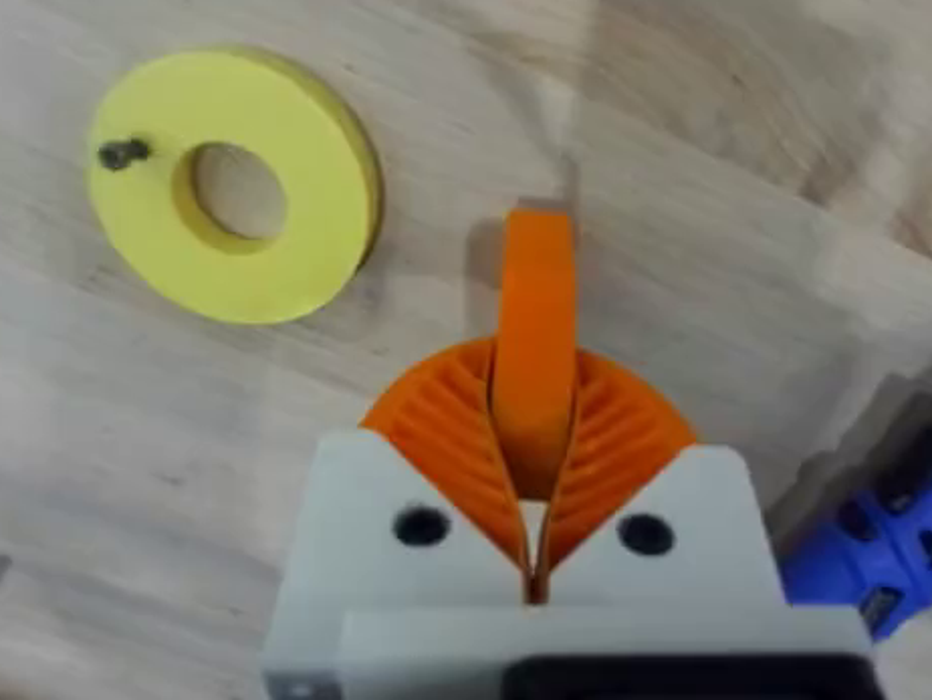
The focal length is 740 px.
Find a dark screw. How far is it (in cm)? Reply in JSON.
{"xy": [122, 154], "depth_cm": 21.4}
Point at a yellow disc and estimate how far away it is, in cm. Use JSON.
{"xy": [235, 182], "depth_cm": 24.4}
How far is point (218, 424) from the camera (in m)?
0.294
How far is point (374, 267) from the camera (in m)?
0.258
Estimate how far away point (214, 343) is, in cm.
27.7
